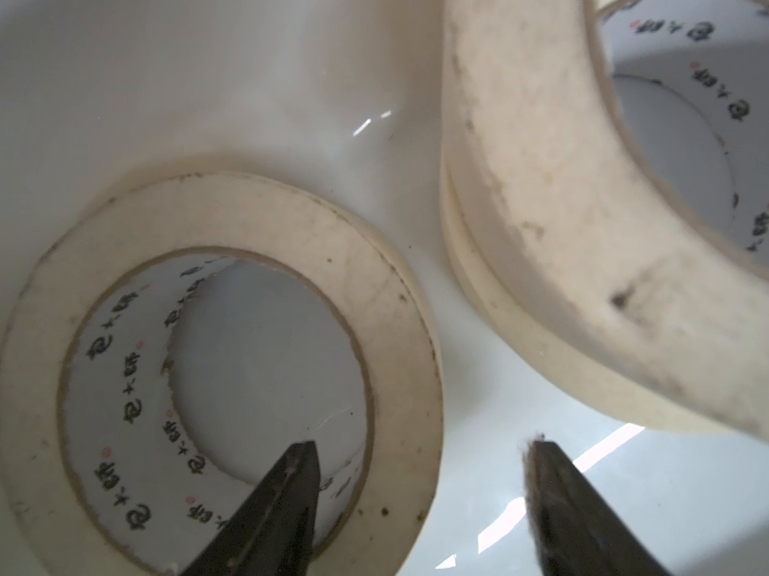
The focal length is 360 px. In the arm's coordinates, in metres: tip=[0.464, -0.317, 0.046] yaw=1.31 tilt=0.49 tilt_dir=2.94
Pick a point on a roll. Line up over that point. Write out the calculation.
Roll: at (124, 499)
Going straight down, the gripper lands at: (423, 459)
Gap right in the picture ~ -0.081 m
Gap up in the picture ~ -0.010 m
Picture right, in the arm's axes = (cos(yaw), sin(yaw)) = (cos(1.31), sin(1.31)) = (0.258, 0.966)
Picture up, in the arm's axes = (-sin(yaw), cos(yaw)) = (-0.966, 0.258)
Move = gap right * picture right + gap up * picture up = -0.081 * (0.258, 0.966) + (-0.010) * (-0.966, 0.258) = (-0.011, -0.081) m
Goal = tip + move = (0.464, -0.317) + (-0.011, -0.081) = (0.453, -0.398) m
Distance to move = sqrt((-0.011)**2 + (-0.081)**2) = 0.082 m
Already lined up (within 0.02 m)? 0.082 >= 0.02, so no
